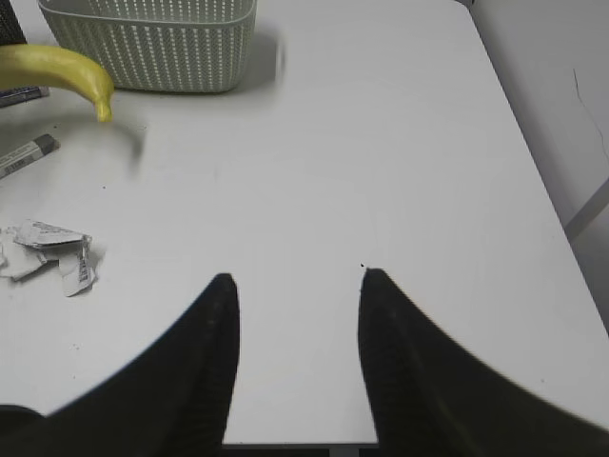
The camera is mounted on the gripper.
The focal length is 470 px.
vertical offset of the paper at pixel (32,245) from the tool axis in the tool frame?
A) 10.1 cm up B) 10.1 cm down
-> B)
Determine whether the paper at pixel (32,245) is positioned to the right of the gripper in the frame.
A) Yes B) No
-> B)
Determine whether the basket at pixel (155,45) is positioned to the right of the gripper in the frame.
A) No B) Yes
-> A)
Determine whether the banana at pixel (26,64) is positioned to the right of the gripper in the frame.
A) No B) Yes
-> A)
